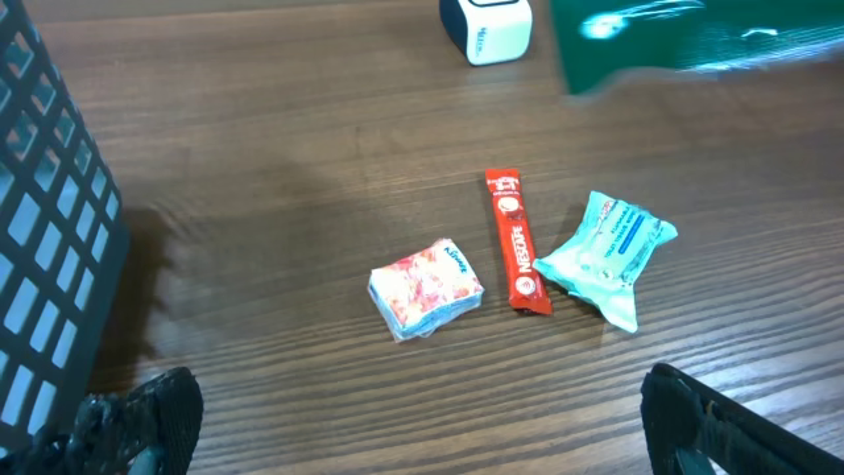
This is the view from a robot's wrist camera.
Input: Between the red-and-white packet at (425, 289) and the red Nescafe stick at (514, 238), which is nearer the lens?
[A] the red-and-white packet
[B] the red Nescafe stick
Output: A
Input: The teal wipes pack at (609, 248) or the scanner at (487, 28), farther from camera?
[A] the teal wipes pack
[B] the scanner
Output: B
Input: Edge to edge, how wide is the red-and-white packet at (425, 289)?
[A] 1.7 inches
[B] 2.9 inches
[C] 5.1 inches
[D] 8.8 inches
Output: B
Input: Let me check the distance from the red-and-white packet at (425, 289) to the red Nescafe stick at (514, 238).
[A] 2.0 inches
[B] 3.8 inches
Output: B
